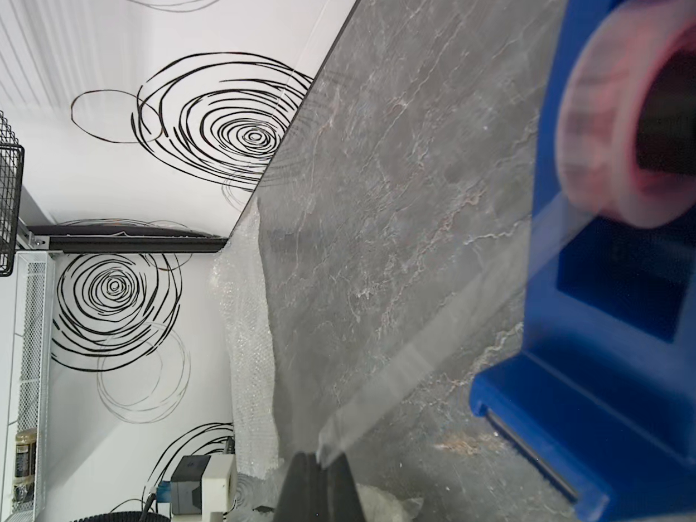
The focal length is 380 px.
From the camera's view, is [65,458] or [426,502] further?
[65,458]

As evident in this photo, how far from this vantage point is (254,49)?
41.1cm

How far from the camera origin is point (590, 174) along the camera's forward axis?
0.280ft

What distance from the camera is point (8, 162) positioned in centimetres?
43.1

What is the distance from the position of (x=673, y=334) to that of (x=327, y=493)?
89mm

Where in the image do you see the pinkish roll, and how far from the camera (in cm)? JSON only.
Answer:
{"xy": [649, 109], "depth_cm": 8.0}

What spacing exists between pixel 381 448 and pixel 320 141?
0.901ft

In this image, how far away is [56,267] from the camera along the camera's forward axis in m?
0.770

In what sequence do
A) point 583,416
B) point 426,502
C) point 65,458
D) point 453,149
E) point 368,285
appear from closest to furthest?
point 583,416 → point 453,149 → point 426,502 → point 368,285 → point 65,458

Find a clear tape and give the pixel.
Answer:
(428, 339)

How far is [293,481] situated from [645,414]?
0.092 metres

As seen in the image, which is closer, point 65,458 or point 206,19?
point 206,19

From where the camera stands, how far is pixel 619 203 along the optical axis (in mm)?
86

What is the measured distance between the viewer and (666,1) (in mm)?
77

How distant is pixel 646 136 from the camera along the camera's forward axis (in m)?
0.082

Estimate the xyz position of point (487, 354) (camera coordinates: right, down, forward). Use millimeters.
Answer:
(73, 46, 207)

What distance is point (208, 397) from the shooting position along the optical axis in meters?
0.849

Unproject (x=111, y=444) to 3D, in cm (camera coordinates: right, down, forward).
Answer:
(-49.5, 35.6, 74.3)
